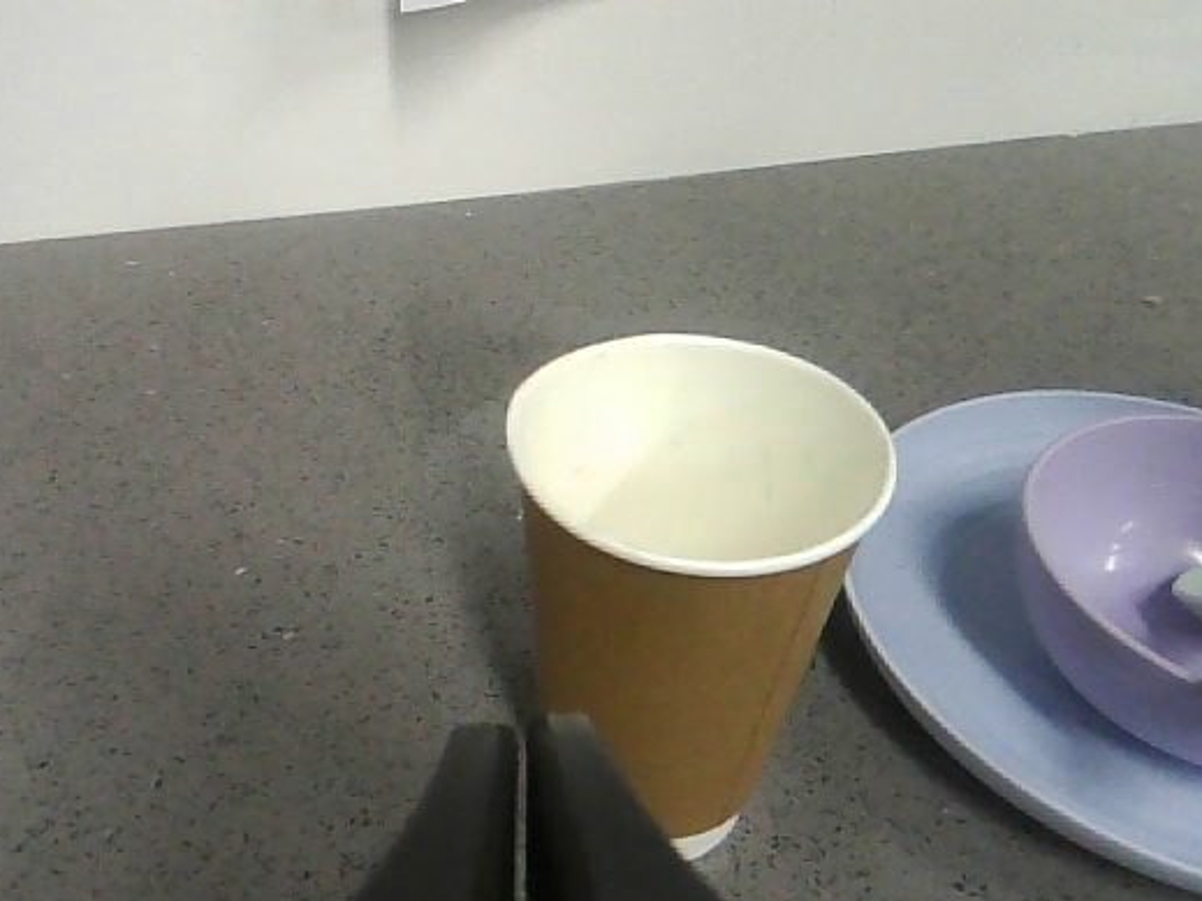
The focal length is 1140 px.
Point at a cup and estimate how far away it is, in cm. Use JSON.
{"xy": [691, 628], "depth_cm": 24.6}
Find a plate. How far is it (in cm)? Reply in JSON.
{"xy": [957, 672], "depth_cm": 35.4}
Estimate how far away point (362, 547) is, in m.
0.413
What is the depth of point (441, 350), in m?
0.508
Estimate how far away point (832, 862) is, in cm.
32.3
